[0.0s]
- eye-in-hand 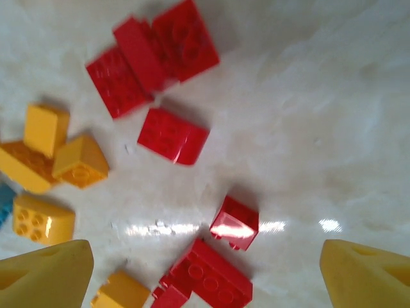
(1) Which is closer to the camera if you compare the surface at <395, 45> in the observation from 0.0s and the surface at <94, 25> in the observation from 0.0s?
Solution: the surface at <395, 45> in the observation from 0.0s
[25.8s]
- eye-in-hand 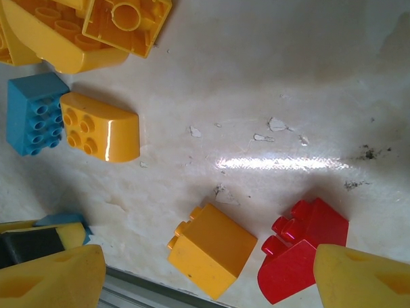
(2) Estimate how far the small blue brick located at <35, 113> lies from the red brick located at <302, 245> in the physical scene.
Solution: around 190 mm
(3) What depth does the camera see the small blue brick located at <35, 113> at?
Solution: around 187 mm
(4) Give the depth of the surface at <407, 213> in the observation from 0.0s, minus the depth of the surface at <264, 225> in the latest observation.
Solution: 30 mm
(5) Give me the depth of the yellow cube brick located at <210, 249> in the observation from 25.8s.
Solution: around 145 mm
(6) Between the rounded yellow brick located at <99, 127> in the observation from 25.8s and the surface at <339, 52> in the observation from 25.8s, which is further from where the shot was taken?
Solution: the rounded yellow brick located at <99, 127> in the observation from 25.8s
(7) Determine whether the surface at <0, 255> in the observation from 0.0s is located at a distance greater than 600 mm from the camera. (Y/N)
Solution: N
